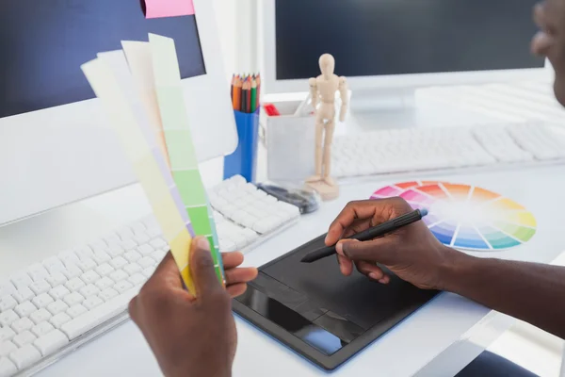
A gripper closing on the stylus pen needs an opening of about 1.1 cm.
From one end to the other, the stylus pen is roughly 15.2 cm.
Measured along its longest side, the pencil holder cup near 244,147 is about 9.6 cm.
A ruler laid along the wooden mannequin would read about 19.8 cm.
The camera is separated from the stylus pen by 100.1 cm.
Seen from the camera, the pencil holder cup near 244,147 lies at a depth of 122.4 cm.
